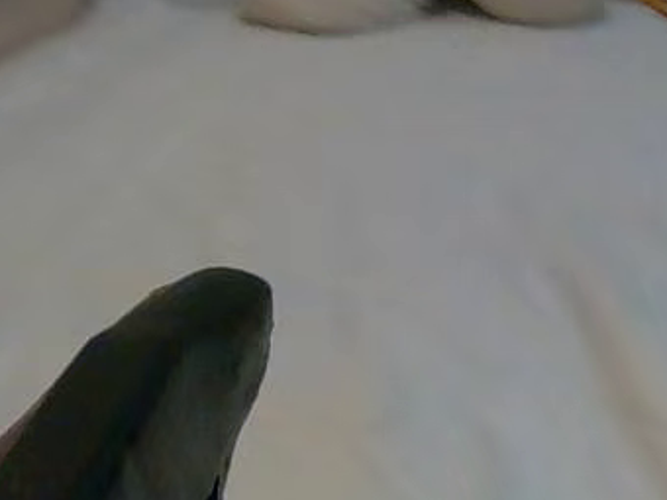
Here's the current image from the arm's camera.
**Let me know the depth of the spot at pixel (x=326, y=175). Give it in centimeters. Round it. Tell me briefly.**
Roughly 60 cm from the viewpoint.

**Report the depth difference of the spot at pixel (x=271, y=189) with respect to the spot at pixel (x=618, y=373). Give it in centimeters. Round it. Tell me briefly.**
Close to 21 cm.

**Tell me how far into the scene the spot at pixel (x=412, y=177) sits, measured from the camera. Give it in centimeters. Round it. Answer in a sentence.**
It's about 59 cm away.

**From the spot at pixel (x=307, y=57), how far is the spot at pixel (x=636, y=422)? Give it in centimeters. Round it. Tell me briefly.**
Around 61 cm.

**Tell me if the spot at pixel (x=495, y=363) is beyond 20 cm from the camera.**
yes

